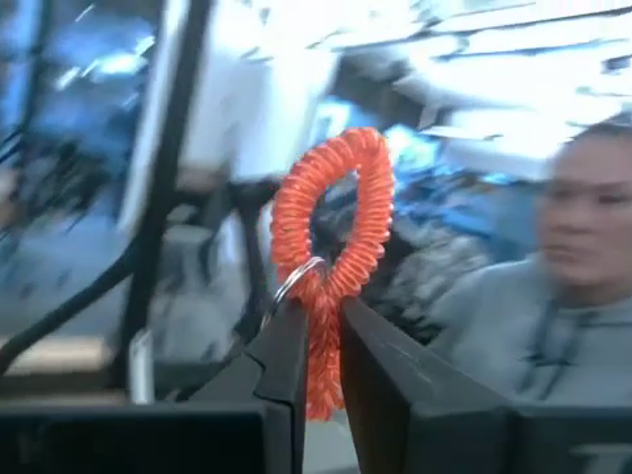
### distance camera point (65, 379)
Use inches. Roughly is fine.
25

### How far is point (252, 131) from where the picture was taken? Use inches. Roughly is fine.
158

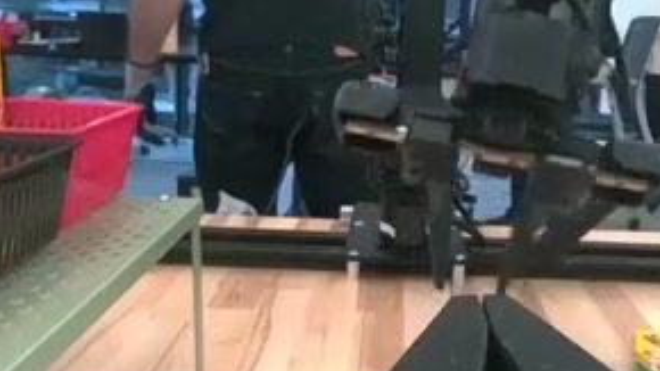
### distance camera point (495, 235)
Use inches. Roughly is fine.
32

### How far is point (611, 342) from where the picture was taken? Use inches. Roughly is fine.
24

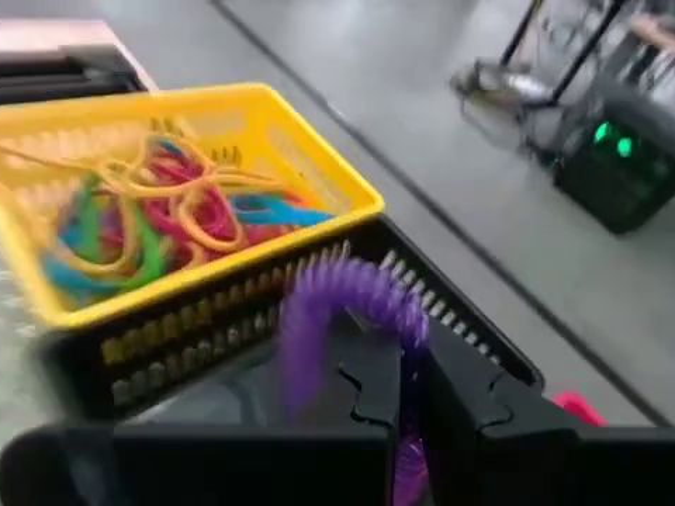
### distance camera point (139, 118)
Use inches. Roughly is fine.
9

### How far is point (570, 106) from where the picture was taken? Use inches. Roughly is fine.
122

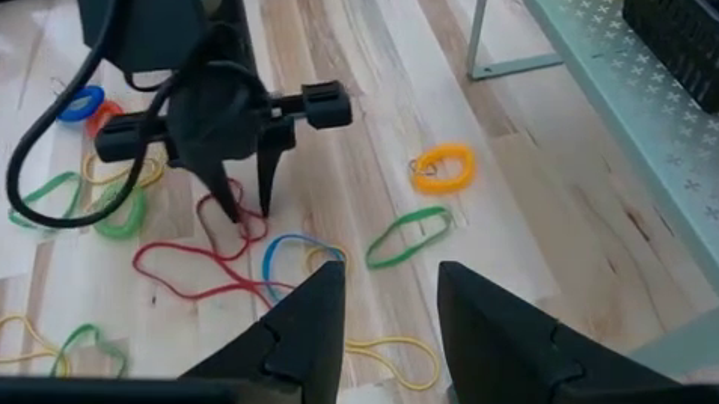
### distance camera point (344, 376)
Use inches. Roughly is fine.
13

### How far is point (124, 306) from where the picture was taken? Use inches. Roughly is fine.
15

